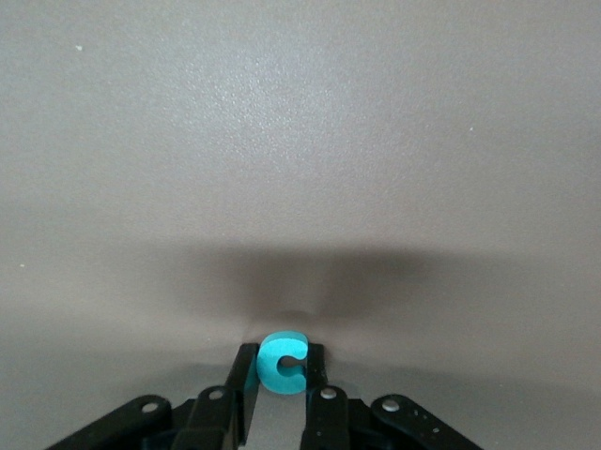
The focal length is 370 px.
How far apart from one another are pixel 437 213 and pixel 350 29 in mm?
79

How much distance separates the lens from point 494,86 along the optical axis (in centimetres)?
14.1

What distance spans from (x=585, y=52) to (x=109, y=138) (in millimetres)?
188

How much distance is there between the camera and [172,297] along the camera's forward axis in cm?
15.3

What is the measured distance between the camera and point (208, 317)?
15.4 centimetres

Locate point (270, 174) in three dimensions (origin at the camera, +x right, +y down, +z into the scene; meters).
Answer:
(-0.013, -0.022, 0.146)

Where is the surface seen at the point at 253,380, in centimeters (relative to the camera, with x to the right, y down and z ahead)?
(-2.0, 6.0, 14.4)

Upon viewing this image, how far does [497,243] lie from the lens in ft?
0.49

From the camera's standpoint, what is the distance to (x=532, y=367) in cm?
15.6

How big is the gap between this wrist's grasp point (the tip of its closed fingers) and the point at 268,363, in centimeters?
2.0

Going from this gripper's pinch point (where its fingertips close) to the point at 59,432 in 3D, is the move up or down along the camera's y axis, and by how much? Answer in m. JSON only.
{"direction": "down", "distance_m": 0.029}

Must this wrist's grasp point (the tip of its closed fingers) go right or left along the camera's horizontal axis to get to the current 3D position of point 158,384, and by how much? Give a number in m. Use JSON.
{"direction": "left", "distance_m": 0.053}

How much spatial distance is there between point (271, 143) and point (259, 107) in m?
0.01

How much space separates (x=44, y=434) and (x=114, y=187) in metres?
0.12

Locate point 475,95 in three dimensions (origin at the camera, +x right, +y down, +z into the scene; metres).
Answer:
(0.067, -0.052, 0.141)

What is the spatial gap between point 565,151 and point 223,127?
0.14 meters

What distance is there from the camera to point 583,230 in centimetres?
14.8

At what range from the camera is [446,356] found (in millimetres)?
155

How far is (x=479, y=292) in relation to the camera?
0.15m

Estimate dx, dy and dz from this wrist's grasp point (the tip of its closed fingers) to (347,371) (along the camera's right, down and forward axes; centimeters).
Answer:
(3.0, 0.0, -0.7)

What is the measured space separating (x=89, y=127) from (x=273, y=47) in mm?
80

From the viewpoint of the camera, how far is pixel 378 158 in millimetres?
145
